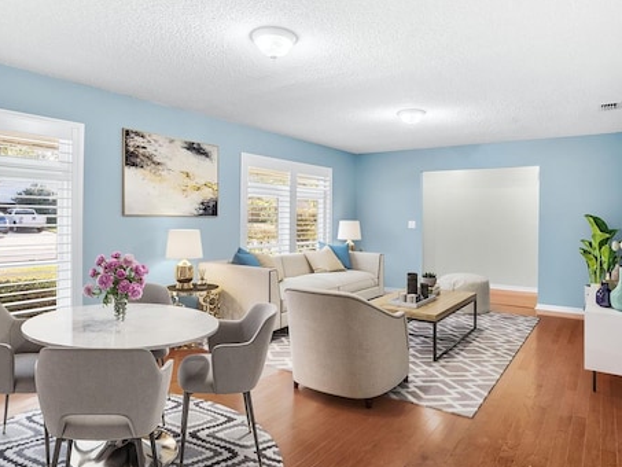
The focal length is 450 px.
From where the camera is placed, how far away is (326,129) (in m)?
5.97

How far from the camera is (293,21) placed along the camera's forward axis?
2.65 metres

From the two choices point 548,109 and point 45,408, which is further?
point 548,109

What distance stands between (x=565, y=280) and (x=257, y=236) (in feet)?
14.3

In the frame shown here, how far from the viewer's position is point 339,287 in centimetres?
572

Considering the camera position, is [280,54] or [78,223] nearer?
[280,54]

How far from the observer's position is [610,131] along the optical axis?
5663mm

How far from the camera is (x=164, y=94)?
4398 mm

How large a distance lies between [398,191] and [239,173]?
312 cm

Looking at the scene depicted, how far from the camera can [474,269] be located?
8.53 m

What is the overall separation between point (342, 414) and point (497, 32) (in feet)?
8.88

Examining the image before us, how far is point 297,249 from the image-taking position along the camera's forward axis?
22.5 feet

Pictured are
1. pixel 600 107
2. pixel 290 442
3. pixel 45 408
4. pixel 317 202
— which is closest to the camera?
pixel 45 408

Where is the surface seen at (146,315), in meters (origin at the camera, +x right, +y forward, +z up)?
(-1.00, 2.80, -0.49)

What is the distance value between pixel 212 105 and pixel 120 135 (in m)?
0.97

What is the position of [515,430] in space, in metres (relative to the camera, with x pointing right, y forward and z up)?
(1.30, 2.80, -1.24)

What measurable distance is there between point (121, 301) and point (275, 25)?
1.87 metres

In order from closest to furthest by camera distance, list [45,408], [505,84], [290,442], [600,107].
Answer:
[45,408] < [290,442] < [505,84] < [600,107]

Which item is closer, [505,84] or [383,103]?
[505,84]

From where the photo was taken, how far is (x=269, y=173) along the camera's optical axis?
20.7ft

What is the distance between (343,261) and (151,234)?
9.90ft

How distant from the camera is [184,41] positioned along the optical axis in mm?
3051

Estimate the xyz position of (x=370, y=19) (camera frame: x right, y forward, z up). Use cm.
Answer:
(36, 260, 128)
